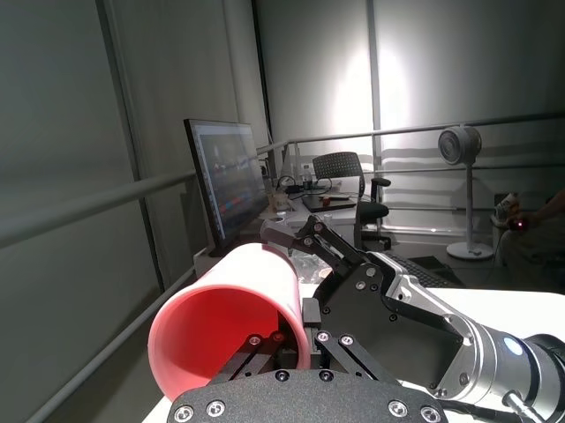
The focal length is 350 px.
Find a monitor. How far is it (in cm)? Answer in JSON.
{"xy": [222, 145], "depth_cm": 109.3}
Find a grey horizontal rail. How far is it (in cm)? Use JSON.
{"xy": [16, 229], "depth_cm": 55.3}
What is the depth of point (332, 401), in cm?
9.8
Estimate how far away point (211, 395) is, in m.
0.101
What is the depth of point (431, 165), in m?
2.884
